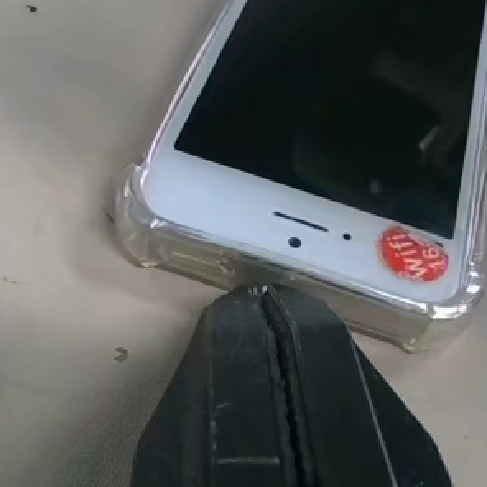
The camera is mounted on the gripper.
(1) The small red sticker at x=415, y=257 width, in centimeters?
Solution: 1.2 centimeters
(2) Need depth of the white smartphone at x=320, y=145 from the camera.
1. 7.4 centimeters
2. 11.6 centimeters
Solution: 2
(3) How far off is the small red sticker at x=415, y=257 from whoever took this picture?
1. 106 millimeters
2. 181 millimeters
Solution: 1
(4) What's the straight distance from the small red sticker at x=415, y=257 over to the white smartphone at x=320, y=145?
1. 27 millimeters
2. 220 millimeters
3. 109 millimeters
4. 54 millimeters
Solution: 1
